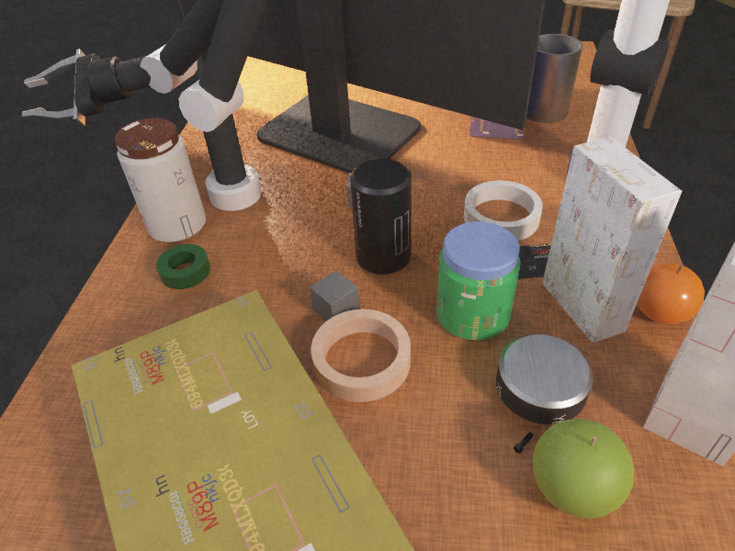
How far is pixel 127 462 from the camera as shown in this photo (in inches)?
18.38

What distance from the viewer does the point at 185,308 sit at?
0.67m

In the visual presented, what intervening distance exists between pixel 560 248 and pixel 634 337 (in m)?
0.12

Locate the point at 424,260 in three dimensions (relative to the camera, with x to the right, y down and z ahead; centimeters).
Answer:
(6.9, -1.8, 70.4)

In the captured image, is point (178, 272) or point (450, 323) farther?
point (178, 272)

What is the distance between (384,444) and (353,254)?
25.9cm

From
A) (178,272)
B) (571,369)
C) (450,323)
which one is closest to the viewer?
(571,369)

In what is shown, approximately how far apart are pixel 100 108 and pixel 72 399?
1.512 feet

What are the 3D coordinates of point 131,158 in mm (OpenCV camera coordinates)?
(-265, -132, 660)

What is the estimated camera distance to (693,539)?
46.0cm

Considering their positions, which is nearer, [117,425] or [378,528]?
[378,528]

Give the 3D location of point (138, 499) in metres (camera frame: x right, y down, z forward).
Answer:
(-0.174, 0.170, 0.445)

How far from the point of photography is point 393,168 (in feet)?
2.07

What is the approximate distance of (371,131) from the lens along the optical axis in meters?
0.90

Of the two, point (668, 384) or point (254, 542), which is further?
point (668, 384)

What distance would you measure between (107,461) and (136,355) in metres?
0.11

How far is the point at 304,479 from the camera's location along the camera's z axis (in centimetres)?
45.0

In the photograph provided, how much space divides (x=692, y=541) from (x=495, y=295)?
25.2cm

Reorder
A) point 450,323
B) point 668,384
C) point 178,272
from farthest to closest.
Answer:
point 178,272 > point 450,323 > point 668,384

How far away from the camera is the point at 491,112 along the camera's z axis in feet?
2.44

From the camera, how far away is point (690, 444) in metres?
0.51

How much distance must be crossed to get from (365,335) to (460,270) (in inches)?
5.32

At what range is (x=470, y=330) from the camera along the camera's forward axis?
0.60m
